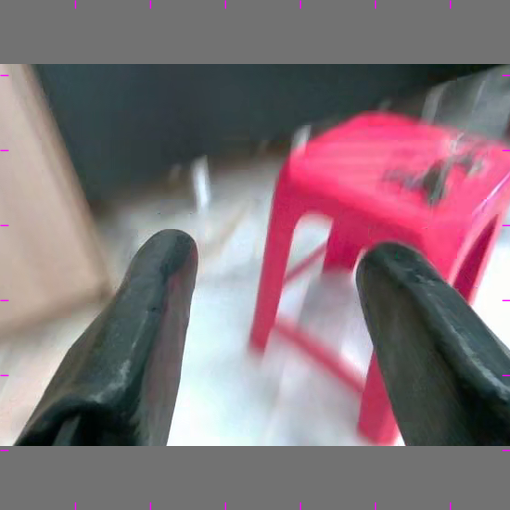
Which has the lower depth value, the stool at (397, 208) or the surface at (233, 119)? the stool at (397, 208)
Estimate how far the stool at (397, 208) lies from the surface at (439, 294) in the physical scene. approximately 39.9 centimeters
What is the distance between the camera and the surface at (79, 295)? approximately 80.2 centimeters
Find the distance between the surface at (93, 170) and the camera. approximately 84.3 centimeters
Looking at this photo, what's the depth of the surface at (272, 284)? approximately 68.0 centimeters
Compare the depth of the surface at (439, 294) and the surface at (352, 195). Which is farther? the surface at (352, 195)
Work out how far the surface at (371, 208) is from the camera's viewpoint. approximately 45.7 centimeters
